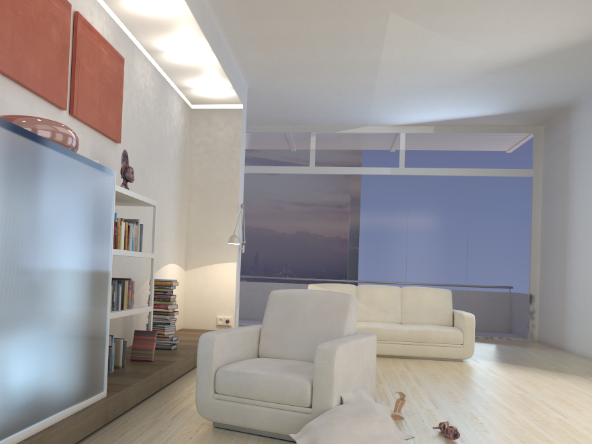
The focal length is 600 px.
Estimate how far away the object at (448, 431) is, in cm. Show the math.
Opposite edges: (439, 423), (458, 438)
True span ≈ 15.2 cm
Span in pixels = √((458 - 439)² + (438 - 423)²) = 24 px
Distance from the camera = focal length · true span / span in pixels = 600 · 15.2 / 24 = 380.0 cm
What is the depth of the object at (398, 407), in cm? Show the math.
Opposite edges: (400, 391), (396, 419)
True span ≈ 19.9 cm
Span in pixels = √((400 - 396)² + (419 - 391)²) = 28 px
Distance from the camera = focal length · true span / span in pixels = 600 · 19.9 / 28 = 426.4 cm
